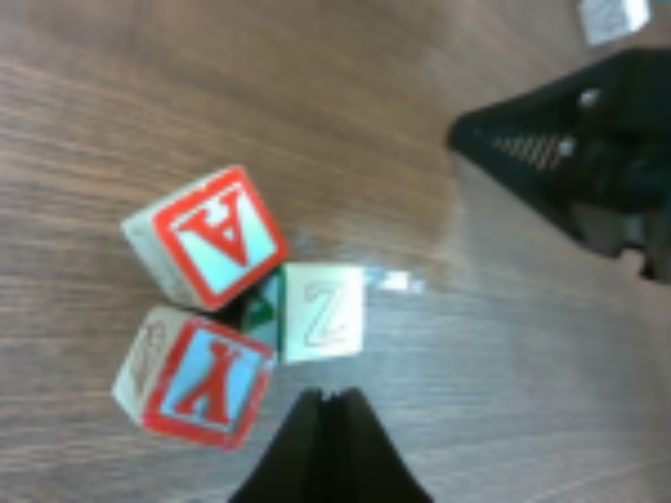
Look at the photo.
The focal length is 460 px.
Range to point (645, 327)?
38.3 cm
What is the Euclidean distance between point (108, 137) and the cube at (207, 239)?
4.6 cm
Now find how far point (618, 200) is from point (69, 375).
16.5 cm
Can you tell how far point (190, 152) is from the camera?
14.6 cm
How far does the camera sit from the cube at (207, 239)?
11.8 cm
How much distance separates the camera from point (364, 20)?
19.2 cm
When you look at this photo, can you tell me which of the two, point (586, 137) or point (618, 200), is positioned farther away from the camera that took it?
point (586, 137)
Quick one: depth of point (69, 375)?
12.4 cm
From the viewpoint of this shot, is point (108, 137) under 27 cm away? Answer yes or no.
yes
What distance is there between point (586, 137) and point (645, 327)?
30.0 cm
